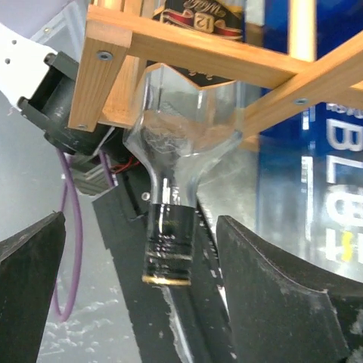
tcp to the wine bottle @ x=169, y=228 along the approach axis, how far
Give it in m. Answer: 0.020 meters
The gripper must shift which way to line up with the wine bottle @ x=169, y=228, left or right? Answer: right
